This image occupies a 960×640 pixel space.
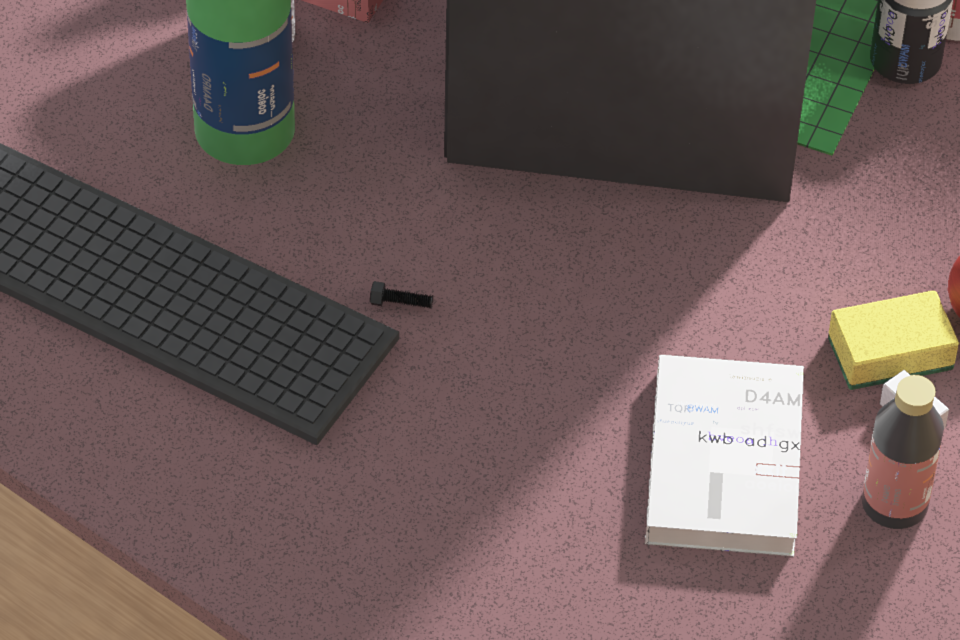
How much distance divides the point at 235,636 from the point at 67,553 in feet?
3.655

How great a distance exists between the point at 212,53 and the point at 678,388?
0.484m

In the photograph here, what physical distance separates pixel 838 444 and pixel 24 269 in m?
0.696

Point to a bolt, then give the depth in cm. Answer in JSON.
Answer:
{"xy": [397, 296], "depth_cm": 299.7}

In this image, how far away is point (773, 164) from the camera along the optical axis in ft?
10.003

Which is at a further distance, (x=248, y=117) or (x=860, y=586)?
(x=248, y=117)

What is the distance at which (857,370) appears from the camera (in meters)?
2.940

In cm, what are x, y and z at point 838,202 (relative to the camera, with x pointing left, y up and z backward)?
(-31.0, 10.2, -308.9)

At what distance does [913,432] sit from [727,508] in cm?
16.7

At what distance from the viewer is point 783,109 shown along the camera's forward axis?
2.994 metres

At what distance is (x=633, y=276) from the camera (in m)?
3.033

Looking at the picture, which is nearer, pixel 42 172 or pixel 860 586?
pixel 860 586

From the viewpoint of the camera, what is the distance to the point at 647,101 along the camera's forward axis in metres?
3.009

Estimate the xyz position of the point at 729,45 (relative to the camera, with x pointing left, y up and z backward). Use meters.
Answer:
(-0.206, 0.226, -2.943)

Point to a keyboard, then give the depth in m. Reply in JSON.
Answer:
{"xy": [182, 301], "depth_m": 2.985}

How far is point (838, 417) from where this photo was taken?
294.3 centimetres

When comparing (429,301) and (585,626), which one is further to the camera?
(429,301)

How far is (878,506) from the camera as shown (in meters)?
2.859

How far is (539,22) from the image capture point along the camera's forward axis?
2.953m
